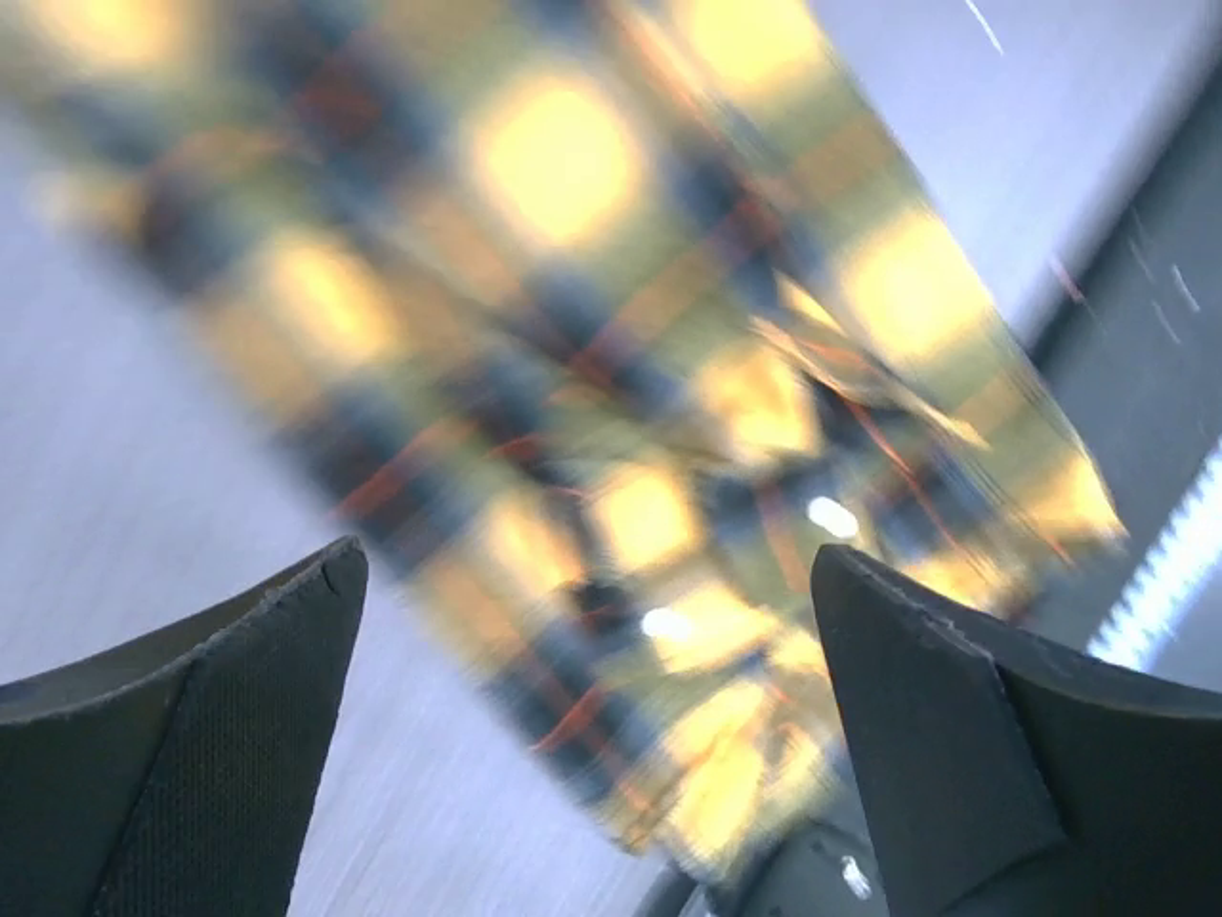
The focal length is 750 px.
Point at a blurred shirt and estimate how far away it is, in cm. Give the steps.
Position in the image: (631, 383)
Edge pixels: (318, 490), (829, 42)
Apparent span = √((829 - 318)² + (490 - 42)²) = 680 px
Actual span ≈ 28.5 cm
Depth = focal length × actual span / apparent span = 750 × 28.5 / 680 = 31.4 cm
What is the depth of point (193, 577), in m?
0.33
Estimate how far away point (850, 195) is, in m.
0.34
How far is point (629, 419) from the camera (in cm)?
32.5
